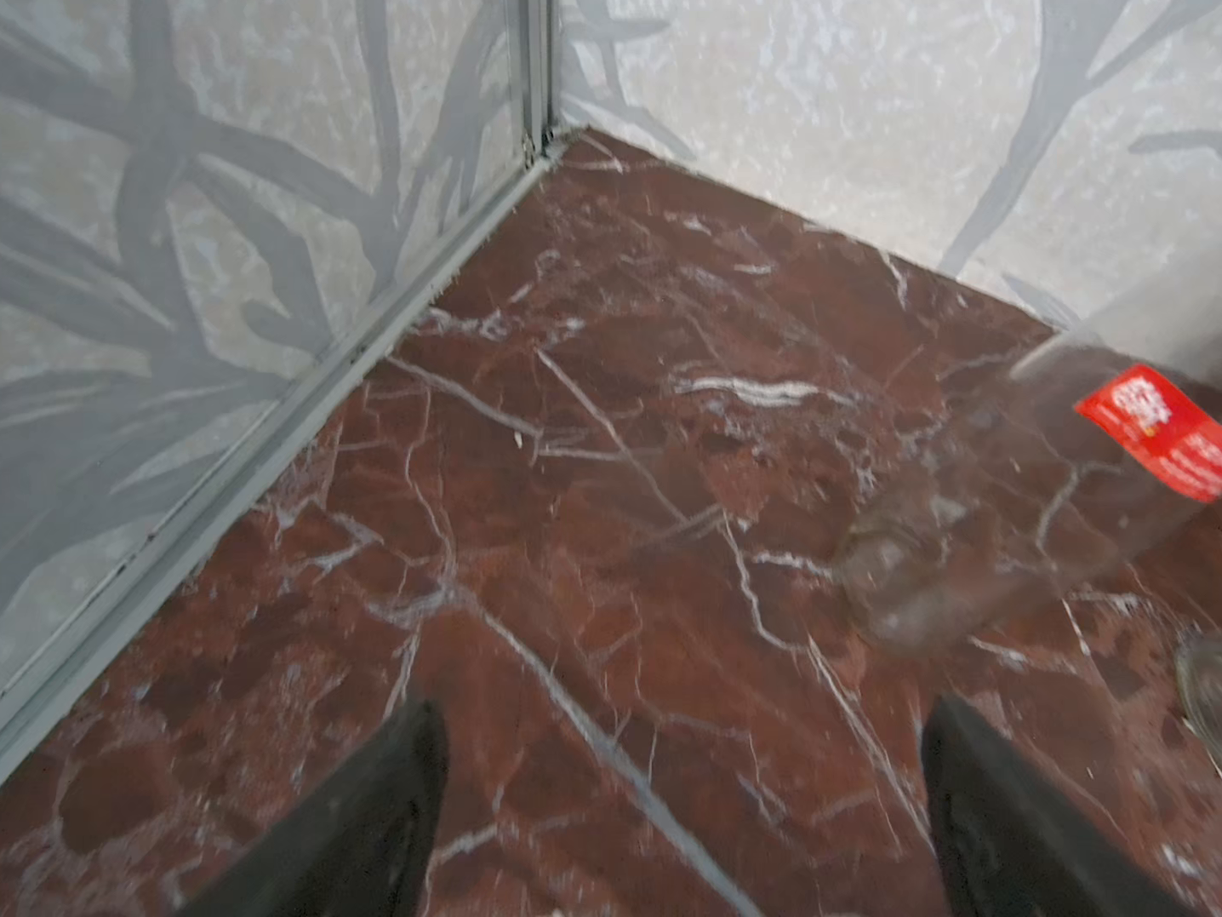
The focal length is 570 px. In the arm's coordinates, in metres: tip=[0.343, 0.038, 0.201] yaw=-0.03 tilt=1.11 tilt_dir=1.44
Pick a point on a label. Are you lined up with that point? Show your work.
Label: pixel (1139, 408)
Where the gripper would land if lowered straight down: (591, 801)
Offset right in the image ~ 0.129 m
Offset up in the image ~ 0.076 m
Image right, in the arm's axes = (cos(yaw), sin(yaw)) = (cos(-0.03), sin(-0.03)) = (1.000, -0.030)
Image up, in the arm's axes = (-sin(yaw), cos(yaw)) = (0.030, 1.000)
Move = offset right * image right + offset up * image up = 0.129 * (1.000, -0.030) + 0.076 * (0.030, 1.000) = (0.131, 0.072) m
Target = tip + move = (0.343, 0.038) + (0.131, 0.072) = (0.474, 0.110) m
Distance to move = sqrt(0.131**2 + 0.072**2) = 0.149 m
Lined up (within 0.02 m)? 0.149 >= 0.02, so no
